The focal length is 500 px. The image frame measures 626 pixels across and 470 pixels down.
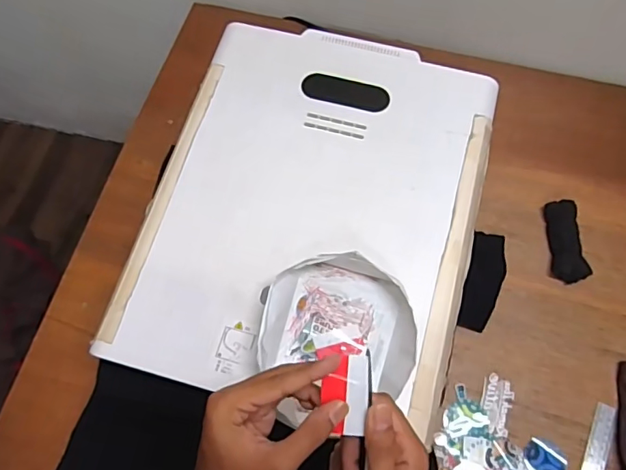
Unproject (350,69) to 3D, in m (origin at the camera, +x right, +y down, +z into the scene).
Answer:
(0.053, -0.234, 0.714)

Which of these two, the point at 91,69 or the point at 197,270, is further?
the point at 91,69

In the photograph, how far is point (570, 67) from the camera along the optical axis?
1055 millimetres

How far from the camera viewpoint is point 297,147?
2.228 ft

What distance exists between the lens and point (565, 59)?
105.3cm

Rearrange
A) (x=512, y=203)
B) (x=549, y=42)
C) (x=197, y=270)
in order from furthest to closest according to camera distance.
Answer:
(x=549, y=42) → (x=512, y=203) → (x=197, y=270)

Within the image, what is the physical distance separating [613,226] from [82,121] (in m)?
1.71

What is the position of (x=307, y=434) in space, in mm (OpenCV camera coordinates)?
(-4, 145, 365)

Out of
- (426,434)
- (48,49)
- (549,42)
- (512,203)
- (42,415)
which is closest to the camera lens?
(426,434)

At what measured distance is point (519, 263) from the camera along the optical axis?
785mm

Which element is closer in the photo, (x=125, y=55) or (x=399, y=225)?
(x=399, y=225)

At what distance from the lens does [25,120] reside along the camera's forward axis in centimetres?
190.1

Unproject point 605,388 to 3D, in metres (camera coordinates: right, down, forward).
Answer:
(0.419, 0.220, 0.724)

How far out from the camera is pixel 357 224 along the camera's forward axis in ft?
2.07

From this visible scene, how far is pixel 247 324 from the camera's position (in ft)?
1.94

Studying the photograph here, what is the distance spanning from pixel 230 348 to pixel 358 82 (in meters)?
0.40

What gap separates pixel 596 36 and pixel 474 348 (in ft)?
2.28

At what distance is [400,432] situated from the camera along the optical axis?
0.39 m

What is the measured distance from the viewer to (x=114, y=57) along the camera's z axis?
1.84 m

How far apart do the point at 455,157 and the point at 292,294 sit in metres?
0.28

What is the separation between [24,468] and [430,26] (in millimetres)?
1110

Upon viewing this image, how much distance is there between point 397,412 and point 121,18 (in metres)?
1.89

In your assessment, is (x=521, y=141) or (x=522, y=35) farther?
(x=522, y=35)
